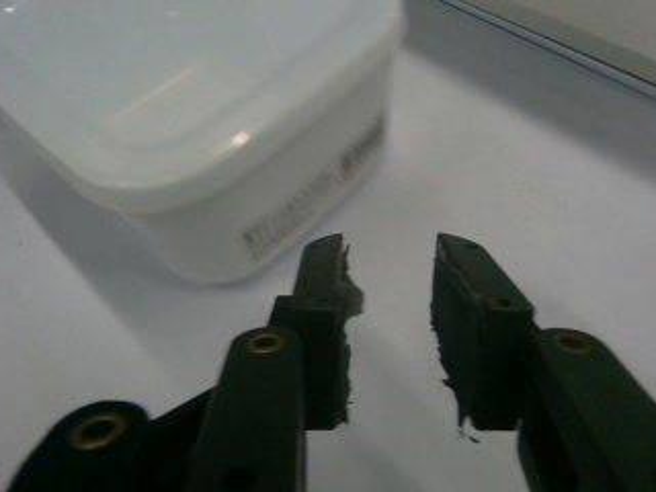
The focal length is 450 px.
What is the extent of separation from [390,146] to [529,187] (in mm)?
59

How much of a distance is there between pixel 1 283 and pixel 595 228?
22.3 centimetres

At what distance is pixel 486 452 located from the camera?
0.413 feet

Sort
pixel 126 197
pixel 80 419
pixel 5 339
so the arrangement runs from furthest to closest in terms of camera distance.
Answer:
1. pixel 5 339
2. pixel 126 197
3. pixel 80 419

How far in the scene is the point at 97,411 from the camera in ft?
0.21

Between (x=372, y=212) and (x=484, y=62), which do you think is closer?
(x=372, y=212)

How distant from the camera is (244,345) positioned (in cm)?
7.1

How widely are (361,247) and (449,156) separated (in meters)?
0.06

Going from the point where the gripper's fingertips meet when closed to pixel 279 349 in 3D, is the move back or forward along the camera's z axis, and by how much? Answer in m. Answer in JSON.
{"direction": "back", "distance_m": 0.042}

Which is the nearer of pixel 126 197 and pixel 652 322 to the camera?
pixel 126 197

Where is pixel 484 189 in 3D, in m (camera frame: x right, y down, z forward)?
(0.062, -0.022, 0.173)

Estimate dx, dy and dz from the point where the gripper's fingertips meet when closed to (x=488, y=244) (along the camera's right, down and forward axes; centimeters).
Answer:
(4.4, -0.7, 4.8)

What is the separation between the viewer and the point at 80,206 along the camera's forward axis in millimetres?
190

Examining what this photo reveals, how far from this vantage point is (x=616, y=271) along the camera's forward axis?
149mm

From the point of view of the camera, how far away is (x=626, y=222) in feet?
0.52

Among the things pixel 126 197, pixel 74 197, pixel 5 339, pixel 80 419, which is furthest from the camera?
pixel 74 197

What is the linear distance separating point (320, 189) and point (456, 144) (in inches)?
2.60

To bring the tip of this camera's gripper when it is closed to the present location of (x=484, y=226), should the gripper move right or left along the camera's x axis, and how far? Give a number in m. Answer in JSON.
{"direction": "right", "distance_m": 0.044}

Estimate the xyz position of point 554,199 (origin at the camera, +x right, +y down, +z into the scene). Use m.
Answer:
(0.087, -0.018, 0.167)

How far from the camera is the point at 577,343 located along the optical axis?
0.224 ft

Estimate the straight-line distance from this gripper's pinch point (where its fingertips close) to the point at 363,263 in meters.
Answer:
0.05

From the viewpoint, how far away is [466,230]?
0.539 feet

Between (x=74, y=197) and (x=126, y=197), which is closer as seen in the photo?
(x=126, y=197)

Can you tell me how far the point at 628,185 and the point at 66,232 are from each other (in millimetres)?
223

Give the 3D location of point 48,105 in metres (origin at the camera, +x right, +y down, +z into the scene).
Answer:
(-0.077, -0.039, 0.126)

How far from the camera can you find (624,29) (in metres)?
0.19

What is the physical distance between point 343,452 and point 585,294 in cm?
9.5
